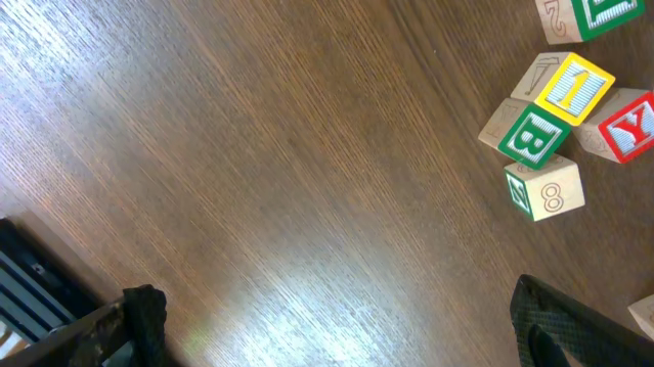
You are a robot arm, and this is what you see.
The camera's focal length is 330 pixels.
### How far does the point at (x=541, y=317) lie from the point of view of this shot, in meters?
0.074 meters

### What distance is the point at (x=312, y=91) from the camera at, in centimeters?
21.7 centimeters

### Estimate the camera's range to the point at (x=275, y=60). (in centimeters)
21.2 centimeters

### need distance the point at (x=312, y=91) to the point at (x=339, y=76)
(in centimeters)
2.0 centimeters

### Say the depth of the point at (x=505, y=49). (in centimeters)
20.1 centimeters

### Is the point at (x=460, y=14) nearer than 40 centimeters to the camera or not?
yes

